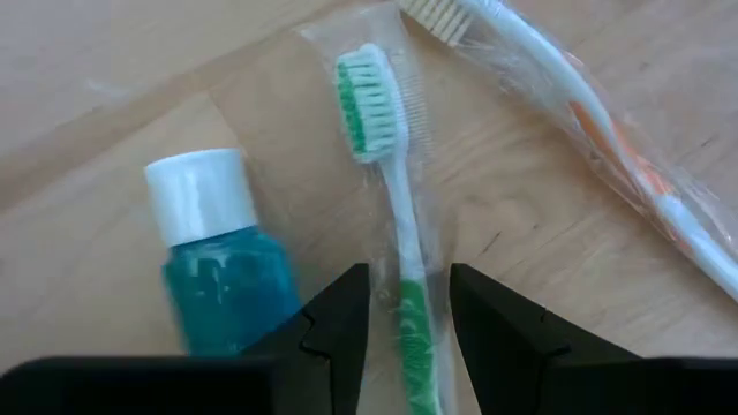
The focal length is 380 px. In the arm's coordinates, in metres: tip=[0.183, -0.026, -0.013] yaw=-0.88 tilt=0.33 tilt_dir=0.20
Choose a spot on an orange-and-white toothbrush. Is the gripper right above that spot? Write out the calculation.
Orange-and-white toothbrush: at (600, 128)
Spot straight below the gripper: (406, 276)
Offset right in the image ≈ 0.056 m
Offset up in the image ≈ 0.042 m
Image right, in the arm's axes = (cos(yaw), sin(yaw)) = (cos(-0.88), sin(-0.88)) = (0.637, -0.771)
Image up, in the arm's axes = (-sin(yaw), cos(yaw)) = (0.771, 0.637)
Move = offset right × image right + offset up × image up = 0.056 × (0.637, -0.771) + 0.042 × (0.771, 0.637) = (0.068, -0.016) m
Target = tip + move = (0.183, -0.026) + (0.068, -0.016) = (0.251, -0.042) m
Length of the move = √(0.068² + (-0.016)²) = 0.070 m
Lined up (within 0.02 m)? 0.070 ≥ 0.02, so no
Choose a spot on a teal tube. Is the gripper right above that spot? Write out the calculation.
Teal tube: at (220, 271)
Spot straight below the gripper: (406, 276)
Offset right in the image ≈ -0.048 m
Offset up in the image ≈ 0.007 m
Image right, in the arm's axes = (cos(yaw), sin(yaw)) = (cos(-0.88), sin(-0.88)) = (0.637, -0.771)
Image up, in the arm's axes = (-sin(yaw), cos(yaw)) = (0.771, 0.637)
Move = offset right × image right + offset up × image up = -0.048 × (0.637, -0.771) + 0.007 × (0.771, 0.637) = (-0.025, 0.041) m
Target = tip + move = (0.183, -0.026) + (-0.025, 0.041) = (0.158, 0.015) m
Length of the move = √((-0.025)² + 0.041²) = 0.048 m
Lined up (within 0.02 m)? 0.048 ≥ 0.02, so no
